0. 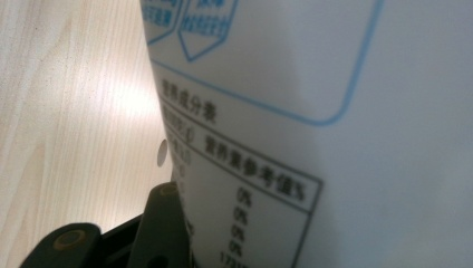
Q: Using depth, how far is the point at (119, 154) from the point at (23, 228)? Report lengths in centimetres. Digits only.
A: 11.6
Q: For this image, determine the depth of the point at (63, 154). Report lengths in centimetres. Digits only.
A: 17.9
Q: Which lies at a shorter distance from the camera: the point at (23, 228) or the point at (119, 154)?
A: point at (23, 228)
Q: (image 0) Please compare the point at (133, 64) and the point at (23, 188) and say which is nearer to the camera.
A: point at (23, 188)
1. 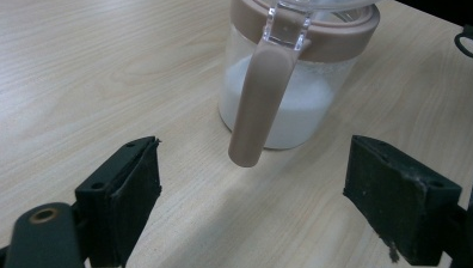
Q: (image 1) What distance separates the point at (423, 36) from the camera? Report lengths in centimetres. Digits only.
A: 34.8
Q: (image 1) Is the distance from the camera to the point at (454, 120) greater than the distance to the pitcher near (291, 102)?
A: yes
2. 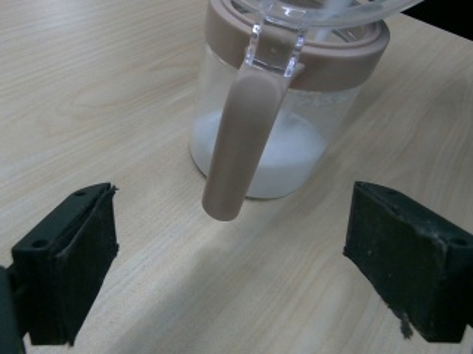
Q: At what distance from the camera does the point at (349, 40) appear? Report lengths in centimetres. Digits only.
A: 13.4
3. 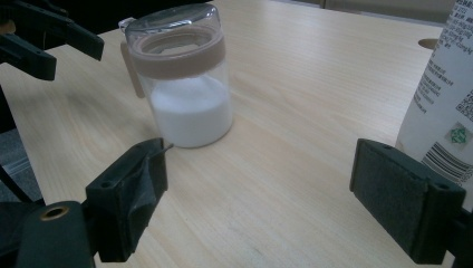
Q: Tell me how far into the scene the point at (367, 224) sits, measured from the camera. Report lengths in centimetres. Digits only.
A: 16.3
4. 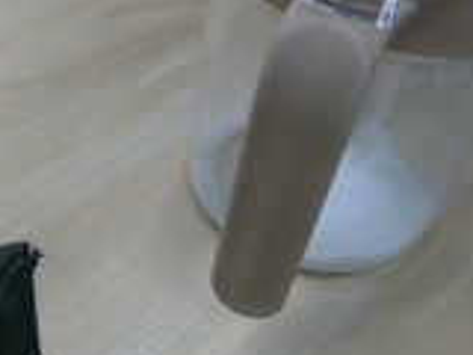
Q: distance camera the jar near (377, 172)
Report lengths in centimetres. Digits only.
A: 15.5
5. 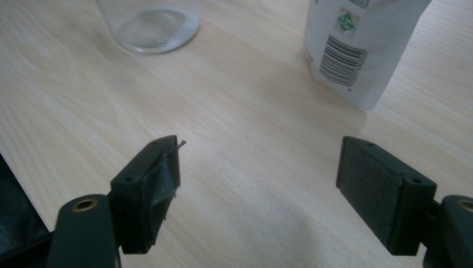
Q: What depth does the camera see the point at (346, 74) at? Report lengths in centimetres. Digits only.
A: 15.5
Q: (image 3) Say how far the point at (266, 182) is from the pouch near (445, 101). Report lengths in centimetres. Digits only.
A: 13.1
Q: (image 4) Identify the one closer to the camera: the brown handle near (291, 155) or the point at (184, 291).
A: brown handle near (291, 155)
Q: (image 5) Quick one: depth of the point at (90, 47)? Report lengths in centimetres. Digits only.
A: 21.1
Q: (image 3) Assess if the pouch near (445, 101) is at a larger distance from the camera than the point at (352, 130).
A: no
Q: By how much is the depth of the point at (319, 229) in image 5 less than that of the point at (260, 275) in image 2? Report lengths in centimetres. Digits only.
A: 3.2
